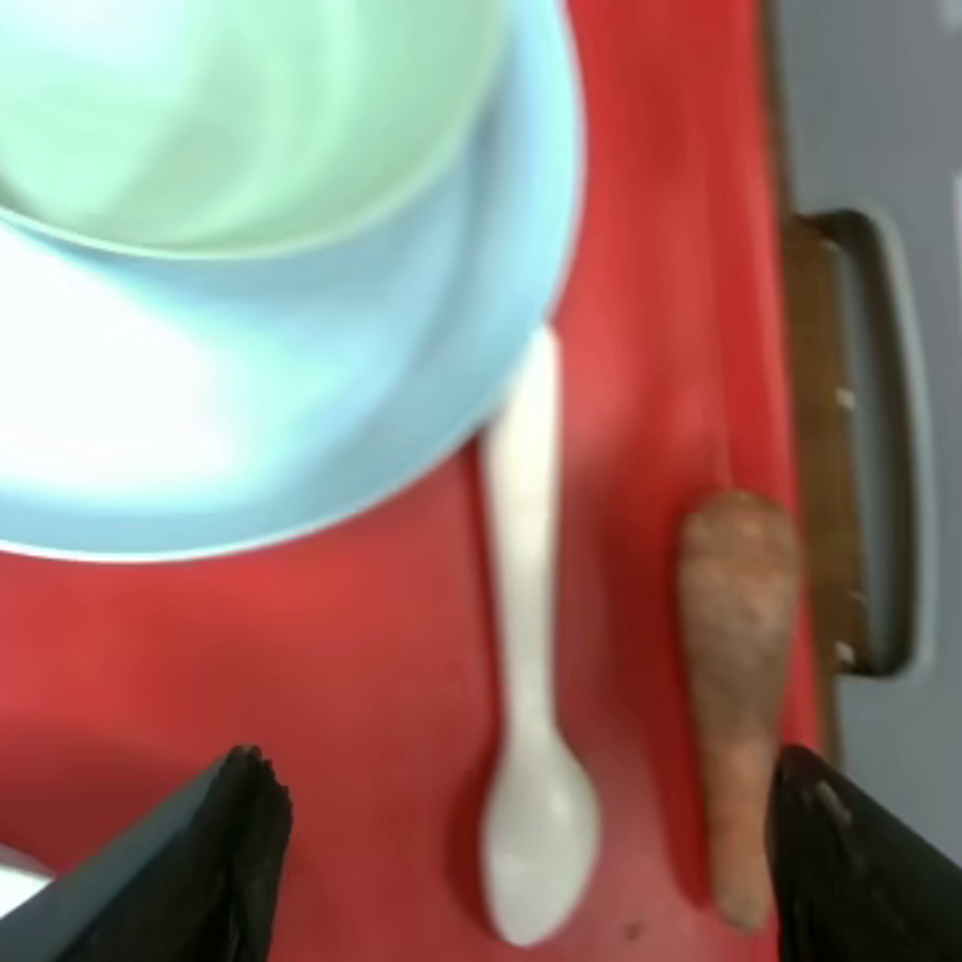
What planar move lines the claw up with the light blue plate at [207, 458], no forward motion?
6.1 centimeters to the left and 0.3 centimeters up
How far does the hand need to go straight ahead to be even with the carrot-like stick at [744, 666]?
Approximately 11.1 centimeters
How far are the gripper fingertips from the white spoon at [533, 666]?
Approximately 11.9 centimeters
